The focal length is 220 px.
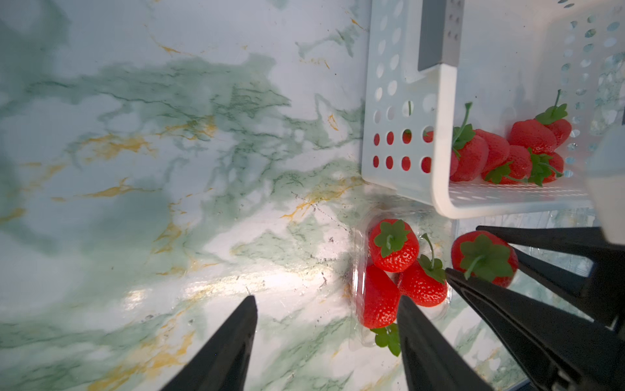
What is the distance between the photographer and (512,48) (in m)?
0.247

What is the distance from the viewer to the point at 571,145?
25.1 centimetres

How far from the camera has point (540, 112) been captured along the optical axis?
11.02 inches

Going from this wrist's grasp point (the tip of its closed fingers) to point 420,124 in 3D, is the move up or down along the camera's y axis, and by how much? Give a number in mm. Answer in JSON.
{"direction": "up", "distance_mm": 80}

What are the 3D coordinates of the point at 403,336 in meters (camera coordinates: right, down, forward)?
(0.033, 0.058, 0.089)

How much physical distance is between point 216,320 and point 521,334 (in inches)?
7.17

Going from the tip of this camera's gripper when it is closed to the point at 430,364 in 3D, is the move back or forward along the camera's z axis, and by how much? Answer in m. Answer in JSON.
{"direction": "back", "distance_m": 0.029}

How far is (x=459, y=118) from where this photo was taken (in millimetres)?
223

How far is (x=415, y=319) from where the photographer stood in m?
0.080

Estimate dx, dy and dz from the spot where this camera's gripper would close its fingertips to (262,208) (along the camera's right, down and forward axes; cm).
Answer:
(-4.1, -3.5, 5.7)

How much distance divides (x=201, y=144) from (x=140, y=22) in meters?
0.064

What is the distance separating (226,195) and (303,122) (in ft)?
0.232

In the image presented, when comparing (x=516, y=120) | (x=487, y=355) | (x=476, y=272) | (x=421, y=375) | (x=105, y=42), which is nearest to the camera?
(x=421, y=375)

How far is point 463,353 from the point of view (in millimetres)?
277

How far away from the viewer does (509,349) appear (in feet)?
0.394

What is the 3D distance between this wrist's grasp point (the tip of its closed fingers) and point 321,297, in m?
0.093

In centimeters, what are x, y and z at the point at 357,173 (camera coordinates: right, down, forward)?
(2.9, -0.9, 18.2)

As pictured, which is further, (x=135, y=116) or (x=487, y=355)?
(x=487, y=355)

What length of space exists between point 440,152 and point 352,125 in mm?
85

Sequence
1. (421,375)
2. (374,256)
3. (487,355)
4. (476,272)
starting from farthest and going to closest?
(487,355) > (374,256) > (476,272) > (421,375)

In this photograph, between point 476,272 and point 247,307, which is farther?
point 476,272

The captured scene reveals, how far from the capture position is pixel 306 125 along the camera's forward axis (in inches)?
6.26

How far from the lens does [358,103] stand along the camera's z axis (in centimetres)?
17.5

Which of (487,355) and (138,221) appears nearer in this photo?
(138,221)

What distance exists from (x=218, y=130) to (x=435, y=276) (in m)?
0.199

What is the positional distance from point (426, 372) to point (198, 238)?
13.3cm

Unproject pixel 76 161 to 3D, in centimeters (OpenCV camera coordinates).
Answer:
(-12.4, -1.1, 11.1)
